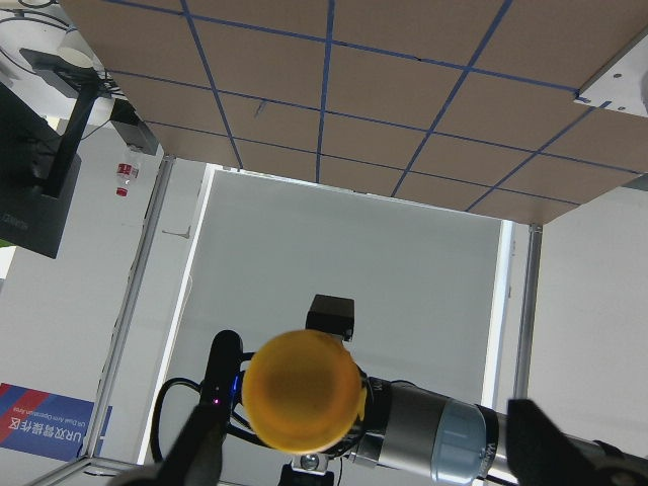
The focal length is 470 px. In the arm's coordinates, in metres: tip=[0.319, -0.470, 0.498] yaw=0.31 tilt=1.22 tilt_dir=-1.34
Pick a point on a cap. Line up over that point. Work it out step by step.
Cap: at (302, 384)
Going straight down, the gripper lands: above the image
Gap right in the image ≈ -0.022 m
Gap up in the image ≈ 0.005 m, ignoring height (the point only appears below the landing spot because of the viewpoint)
Image right, in the arm's axes = (cos(yaw), sin(yaw)) = (cos(0.31), sin(0.31)) = (0.952, 0.305)
Image up, in the arm's axes = (-sin(yaw), cos(yaw)) = (-0.305, 0.952)
Move = gap right × image right + gap up × image up = -0.022 × (0.952, 0.305) + 0.005 × (-0.305, 0.952) = (-0.022, -0.002) m
New position = tip + move = (0.319, -0.470) + (-0.022, -0.002) = (0.297, -0.472) m
Length of the move = √((-0.022)² + (-0.002)²) = 0.022 m
Already lined up (within 0.02 m)? 0.022 ≥ 0.02, so no
